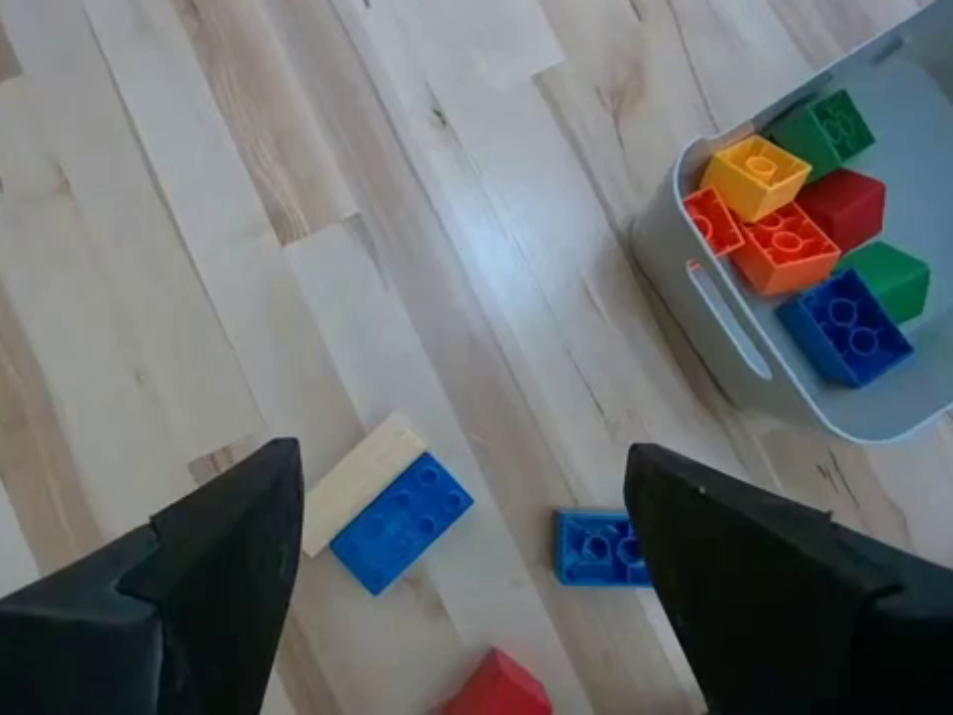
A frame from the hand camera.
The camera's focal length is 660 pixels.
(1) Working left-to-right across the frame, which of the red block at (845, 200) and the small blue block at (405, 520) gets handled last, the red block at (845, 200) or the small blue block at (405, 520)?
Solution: the red block
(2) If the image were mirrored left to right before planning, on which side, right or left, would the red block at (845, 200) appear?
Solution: left
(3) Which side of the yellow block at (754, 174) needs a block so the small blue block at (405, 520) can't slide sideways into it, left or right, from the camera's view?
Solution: left
